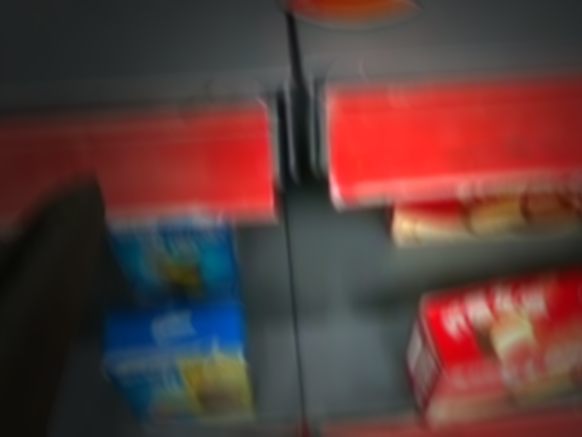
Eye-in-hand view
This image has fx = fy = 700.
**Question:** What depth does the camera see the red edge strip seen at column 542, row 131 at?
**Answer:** Approximately 9.3 in.

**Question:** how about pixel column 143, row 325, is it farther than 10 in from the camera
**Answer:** yes

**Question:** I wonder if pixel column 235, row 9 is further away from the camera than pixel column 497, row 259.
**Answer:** no

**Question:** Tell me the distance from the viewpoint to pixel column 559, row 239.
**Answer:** It's roughly 25.2 in from the lens.

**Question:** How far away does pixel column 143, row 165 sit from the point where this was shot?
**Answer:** Pixel column 143, row 165 sits about 9.3 in away.

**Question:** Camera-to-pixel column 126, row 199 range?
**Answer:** Pixel column 126, row 199 sits about 9.5 in away.

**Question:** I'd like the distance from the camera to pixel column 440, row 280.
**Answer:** It's 24.6 in away.

